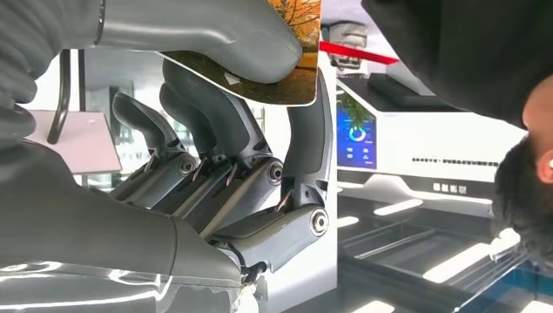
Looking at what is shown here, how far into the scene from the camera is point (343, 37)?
153.05 inches

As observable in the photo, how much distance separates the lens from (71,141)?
97.4 cm

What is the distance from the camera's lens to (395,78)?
117.7 cm

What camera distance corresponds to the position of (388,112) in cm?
101.6

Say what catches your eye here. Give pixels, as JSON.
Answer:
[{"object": "card", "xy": [298, 3]}]
